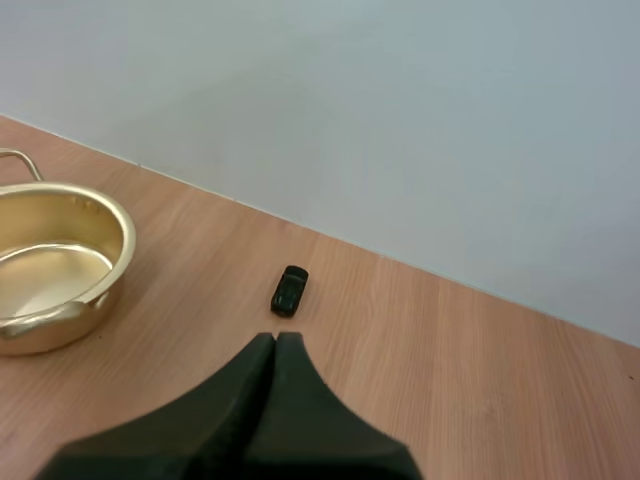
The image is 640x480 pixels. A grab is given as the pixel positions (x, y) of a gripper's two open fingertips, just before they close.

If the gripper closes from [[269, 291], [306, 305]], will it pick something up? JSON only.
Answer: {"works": true}

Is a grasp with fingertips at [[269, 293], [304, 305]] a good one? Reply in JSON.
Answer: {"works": true}

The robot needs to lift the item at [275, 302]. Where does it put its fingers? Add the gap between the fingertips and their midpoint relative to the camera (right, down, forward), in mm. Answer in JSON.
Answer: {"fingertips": [[268, 286], [310, 301]], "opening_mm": 48, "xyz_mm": [-35, 53, 416]}

